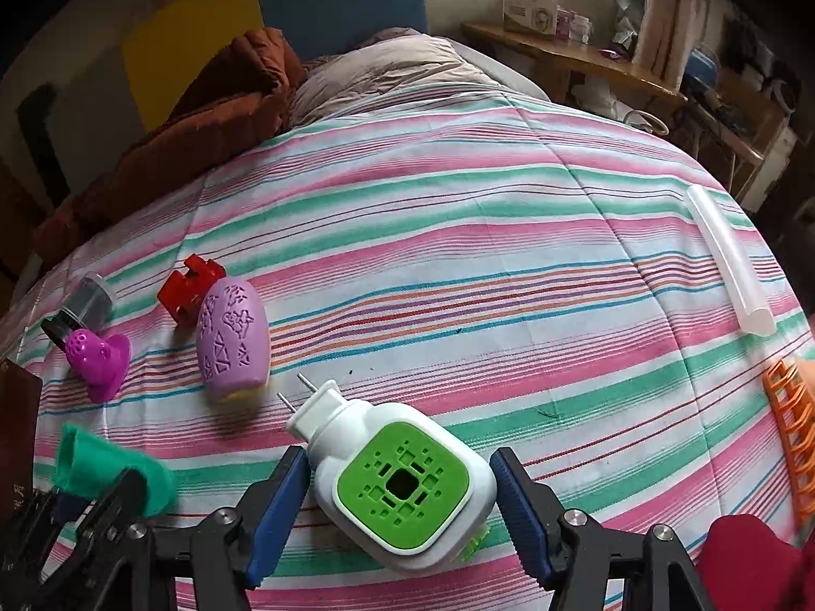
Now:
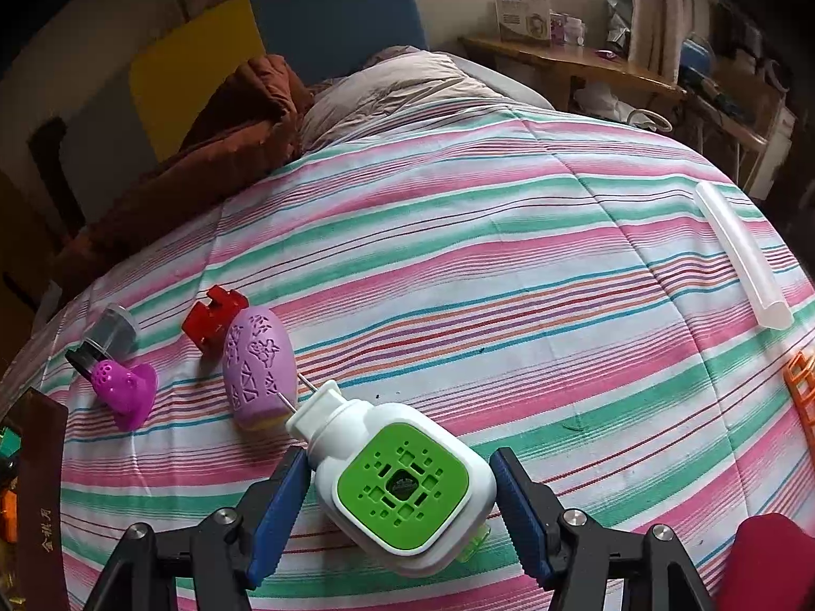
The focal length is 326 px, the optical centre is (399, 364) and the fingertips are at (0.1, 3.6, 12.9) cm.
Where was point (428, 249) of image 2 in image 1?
[412, 228]
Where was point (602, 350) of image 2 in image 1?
[581, 339]
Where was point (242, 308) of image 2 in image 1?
[219, 278]
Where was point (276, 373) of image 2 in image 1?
[249, 344]
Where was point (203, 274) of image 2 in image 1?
[182, 243]
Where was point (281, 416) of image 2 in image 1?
[253, 388]
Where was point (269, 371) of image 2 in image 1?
[242, 342]
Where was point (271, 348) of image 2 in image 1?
[245, 319]
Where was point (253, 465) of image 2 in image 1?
[226, 438]
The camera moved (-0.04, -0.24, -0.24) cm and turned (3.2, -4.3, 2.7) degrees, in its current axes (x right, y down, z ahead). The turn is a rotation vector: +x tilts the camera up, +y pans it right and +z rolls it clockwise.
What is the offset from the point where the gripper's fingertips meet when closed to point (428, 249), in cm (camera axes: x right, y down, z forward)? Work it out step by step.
Match in image 1: (412, 228)
Lens distortion: small
Corrected for the turn = (412, 228) rotated by (-3.2, 4.3, -2.7) degrees = (430, 247)
Shift in x = 430 - 428 = 2 px, too small to triangulate
Depth by eye: about 20.1 cm
Right of the camera: about 1.9 cm
Down from the camera: about -7.4 cm
Offset = (right, down, depth) - fingertips = (1.9, -7.4, 20.1) - (0.1, 3.6, 12.9) = (1.8, -11.0, 7.2) cm
Would the fingertips close on that exact spot? no
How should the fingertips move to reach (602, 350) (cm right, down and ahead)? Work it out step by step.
Match in image 1: (581, 339)
Lens distortion: too large to triangulate
Depth by eye: about 15.1 cm
Right of the camera: about 10.9 cm
Down from the camera: about -0.7 cm
Offset = (right, down, depth) - fingertips = (10.9, -0.7, 15.1) - (0.1, 3.6, 12.9) = (10.8, -4.3, 2.2) cm
Would the fingertips close on that exact spot? no
